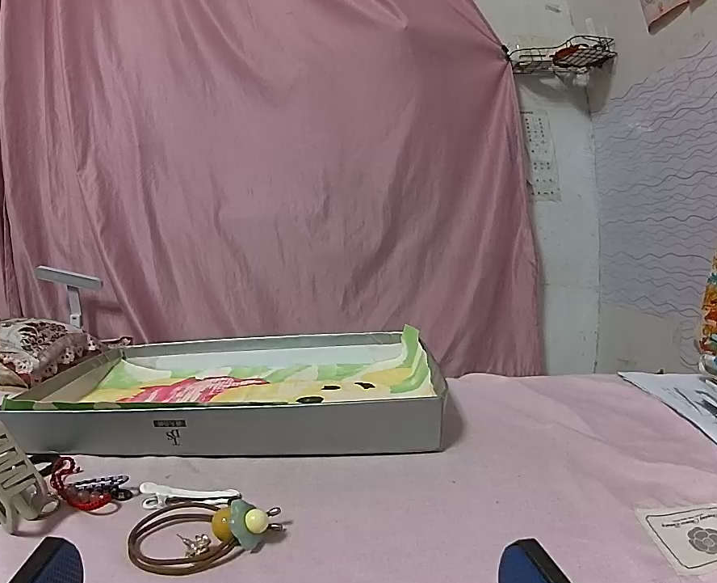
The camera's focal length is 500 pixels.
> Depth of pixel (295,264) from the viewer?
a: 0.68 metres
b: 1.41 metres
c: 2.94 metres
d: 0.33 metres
b
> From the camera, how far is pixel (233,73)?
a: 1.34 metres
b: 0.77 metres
a
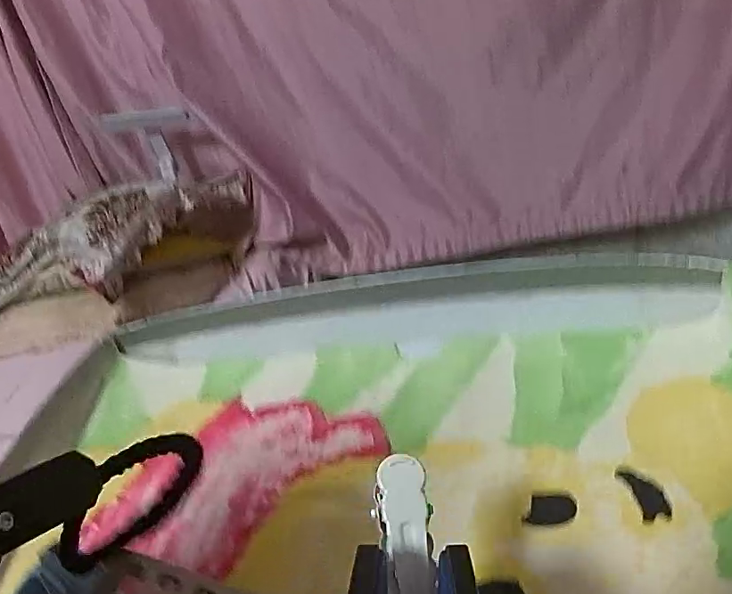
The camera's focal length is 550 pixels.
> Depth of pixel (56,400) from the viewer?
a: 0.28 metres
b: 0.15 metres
a
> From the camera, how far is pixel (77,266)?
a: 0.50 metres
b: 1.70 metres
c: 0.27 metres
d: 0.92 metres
d
